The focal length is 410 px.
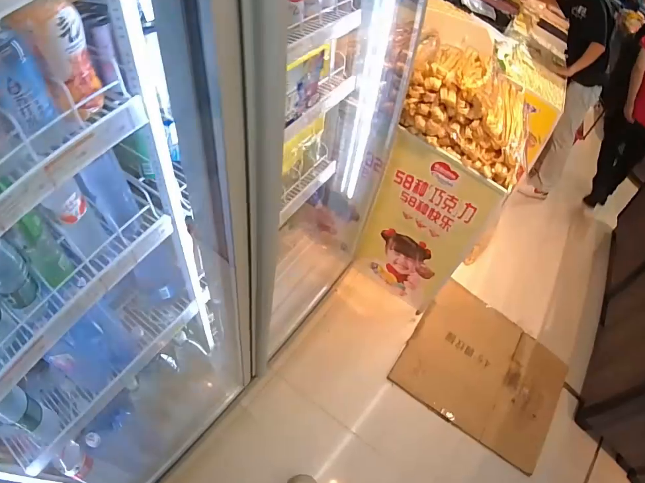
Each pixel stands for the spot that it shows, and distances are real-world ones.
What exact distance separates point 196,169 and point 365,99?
744 millimetres

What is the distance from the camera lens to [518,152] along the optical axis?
1.134m

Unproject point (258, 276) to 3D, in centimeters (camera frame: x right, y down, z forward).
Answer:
(-12.8, 6.9, 80.2)

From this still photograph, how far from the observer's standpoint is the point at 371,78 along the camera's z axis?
1065 mm

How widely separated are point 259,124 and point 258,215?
0.185 m

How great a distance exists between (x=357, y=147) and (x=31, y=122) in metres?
1.019

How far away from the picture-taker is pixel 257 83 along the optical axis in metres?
0.453

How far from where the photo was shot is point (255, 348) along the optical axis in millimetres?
1088

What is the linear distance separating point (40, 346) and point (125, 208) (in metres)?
0.283

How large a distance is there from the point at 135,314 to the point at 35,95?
74.7cm

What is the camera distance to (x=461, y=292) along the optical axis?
1.781 m

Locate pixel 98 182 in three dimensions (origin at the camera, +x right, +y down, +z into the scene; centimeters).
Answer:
(-35.3, -10.4, 58.1)

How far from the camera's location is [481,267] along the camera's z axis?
2246 millimetres

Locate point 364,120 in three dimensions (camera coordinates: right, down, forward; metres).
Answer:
(0.140, -0.363, 1.196)

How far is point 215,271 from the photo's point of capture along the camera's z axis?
0.765 metres

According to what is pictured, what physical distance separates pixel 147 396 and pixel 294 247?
740mm

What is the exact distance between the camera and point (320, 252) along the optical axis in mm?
1628

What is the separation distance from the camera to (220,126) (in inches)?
17.52
